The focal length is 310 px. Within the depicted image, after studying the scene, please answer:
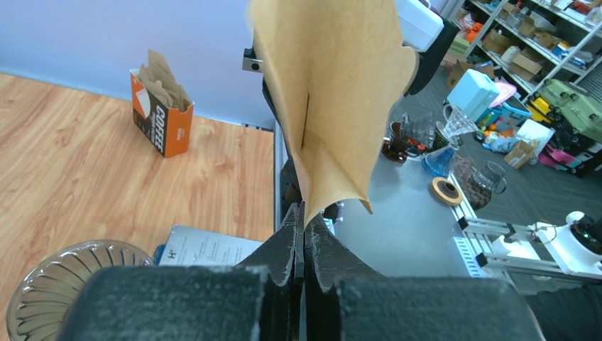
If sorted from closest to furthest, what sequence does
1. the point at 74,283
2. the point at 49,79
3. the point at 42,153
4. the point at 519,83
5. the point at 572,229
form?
the point at 74,283 → the point at 42,153 → the point at 49,79 → the point at 572,229 → the point at 519,83

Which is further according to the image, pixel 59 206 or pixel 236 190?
pixel 236 190

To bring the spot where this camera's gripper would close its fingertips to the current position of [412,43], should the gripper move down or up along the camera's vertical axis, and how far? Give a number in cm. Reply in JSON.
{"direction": "up", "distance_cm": 20.6}

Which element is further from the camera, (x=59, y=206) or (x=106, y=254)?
(x=59, y=206)

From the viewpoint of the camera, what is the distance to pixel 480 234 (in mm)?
824

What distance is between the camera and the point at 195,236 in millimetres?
515

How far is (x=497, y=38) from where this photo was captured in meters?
4.28

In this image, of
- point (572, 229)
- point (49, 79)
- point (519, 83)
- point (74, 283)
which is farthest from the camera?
point (519, 83)

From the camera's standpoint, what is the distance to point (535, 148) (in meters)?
3.33

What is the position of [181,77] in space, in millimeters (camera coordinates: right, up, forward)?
(-318, 244, 776)

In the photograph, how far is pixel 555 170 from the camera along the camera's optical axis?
11.415 feet

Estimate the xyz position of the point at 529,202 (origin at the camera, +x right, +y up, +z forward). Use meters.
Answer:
(2.029, -0.269, 2.769)

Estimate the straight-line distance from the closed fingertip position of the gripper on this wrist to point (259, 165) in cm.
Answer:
59.5

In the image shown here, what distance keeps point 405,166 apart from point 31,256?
868 mm

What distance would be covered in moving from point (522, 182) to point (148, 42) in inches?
133.87

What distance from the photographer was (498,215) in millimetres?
2457

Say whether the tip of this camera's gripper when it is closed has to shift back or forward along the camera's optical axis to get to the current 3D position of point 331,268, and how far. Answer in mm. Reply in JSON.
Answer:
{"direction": "back", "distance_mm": 75}

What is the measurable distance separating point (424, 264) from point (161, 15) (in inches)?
31.69

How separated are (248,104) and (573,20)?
4442 millimetres

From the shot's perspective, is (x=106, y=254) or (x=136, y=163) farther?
(x=136, y=163)

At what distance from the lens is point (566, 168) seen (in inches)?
138.51

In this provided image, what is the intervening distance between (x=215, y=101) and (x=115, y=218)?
420 millimetres

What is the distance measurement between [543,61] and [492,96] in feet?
4.69

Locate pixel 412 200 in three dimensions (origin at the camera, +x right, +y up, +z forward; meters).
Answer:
(0.285, -0.074, 0.829)

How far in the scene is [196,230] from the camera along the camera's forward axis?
52.4 centimetres

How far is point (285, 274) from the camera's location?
0.07 meters

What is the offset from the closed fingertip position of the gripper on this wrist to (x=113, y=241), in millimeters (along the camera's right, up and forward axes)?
(-192, -51, 155)
